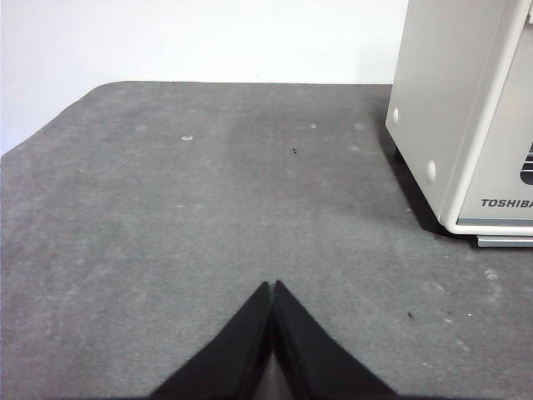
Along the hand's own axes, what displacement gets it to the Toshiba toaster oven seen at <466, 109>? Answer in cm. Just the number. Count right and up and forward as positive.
+13.2, +3.8, +16.1
